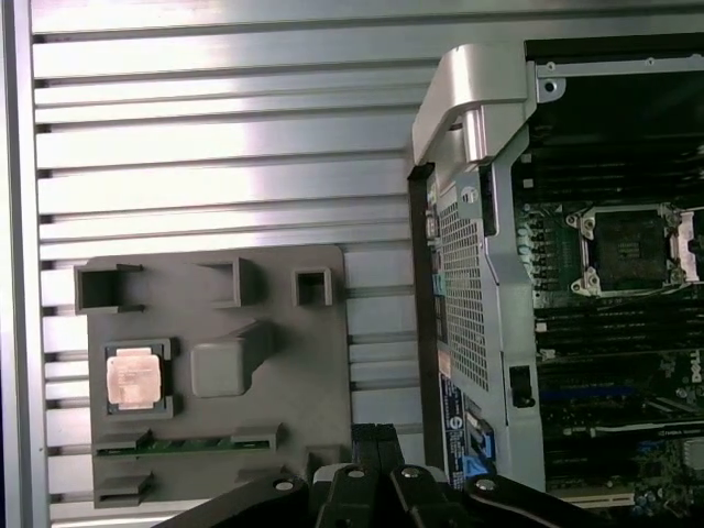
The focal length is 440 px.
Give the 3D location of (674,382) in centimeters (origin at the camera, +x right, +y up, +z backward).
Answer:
(27.0, -9.5, -35.9)

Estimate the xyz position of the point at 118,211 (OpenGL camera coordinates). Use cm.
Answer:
(-20.1, 4.9, -37.7)

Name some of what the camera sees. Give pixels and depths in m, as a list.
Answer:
- cpu (135, 377): 0.351 m
- grey fixture (276, 385): 0.368 m

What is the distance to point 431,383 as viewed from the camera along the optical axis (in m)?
0.36

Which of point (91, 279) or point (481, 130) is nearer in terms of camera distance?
point (481, 130)

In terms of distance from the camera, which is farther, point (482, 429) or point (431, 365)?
point (431, 365)

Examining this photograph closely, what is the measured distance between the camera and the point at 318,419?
36.8 cm

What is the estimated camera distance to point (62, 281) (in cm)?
37.5

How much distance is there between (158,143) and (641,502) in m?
0.50

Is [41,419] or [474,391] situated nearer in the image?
[474,391]

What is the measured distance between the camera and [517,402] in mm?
207

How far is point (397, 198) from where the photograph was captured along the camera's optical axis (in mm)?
381

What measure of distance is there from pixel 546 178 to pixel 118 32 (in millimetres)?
392

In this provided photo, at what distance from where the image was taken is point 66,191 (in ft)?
1.24

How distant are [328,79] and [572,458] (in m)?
0.38

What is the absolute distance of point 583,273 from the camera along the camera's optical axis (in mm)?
356

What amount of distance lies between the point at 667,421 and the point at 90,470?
0.45 metres

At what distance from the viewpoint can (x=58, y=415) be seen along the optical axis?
37.0 cm
